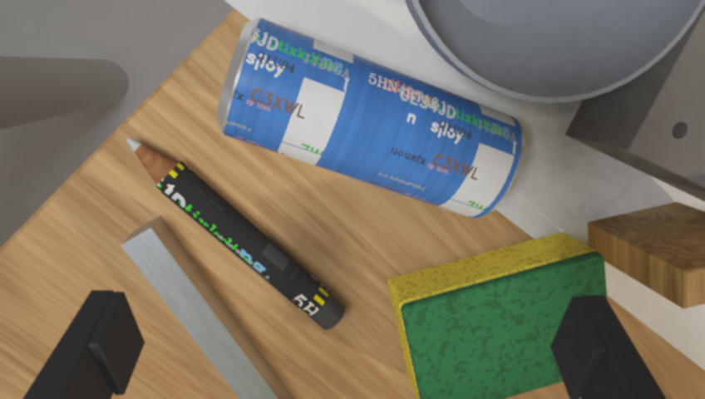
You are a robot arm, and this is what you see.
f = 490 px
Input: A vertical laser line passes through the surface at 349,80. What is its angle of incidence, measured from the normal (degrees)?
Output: 34 degrees
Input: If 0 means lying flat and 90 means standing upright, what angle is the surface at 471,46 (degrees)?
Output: 42 degrees
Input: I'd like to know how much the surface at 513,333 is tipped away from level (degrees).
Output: 0 degrees
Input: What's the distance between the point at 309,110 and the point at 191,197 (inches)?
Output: 3.1 inches
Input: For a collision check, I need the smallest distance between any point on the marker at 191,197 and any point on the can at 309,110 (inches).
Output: 1.2 inches
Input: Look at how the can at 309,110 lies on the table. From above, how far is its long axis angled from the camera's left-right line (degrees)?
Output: 20 degrees
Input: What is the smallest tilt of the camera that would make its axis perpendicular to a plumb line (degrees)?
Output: 73 degrees
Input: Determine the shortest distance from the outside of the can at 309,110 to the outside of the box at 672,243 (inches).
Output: 3.1 inches
